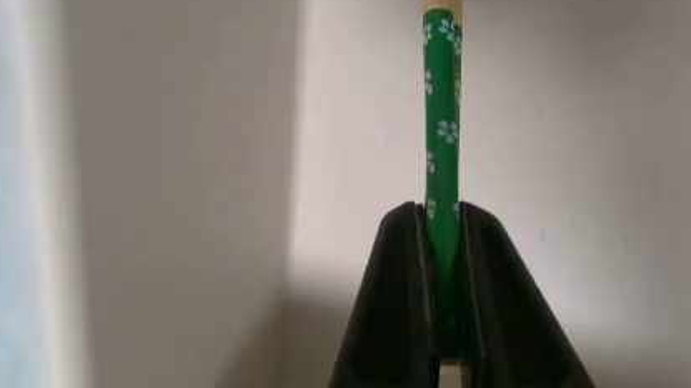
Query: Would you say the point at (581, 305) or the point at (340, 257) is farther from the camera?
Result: the point at (340, 257)
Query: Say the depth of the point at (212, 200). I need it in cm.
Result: 25.0 cm
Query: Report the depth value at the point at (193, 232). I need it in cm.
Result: 24.3 cm
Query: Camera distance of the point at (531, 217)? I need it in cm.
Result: 24.9 cm
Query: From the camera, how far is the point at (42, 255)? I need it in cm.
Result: 18.8 cm
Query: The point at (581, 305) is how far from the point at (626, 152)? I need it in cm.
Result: 7.6 cm
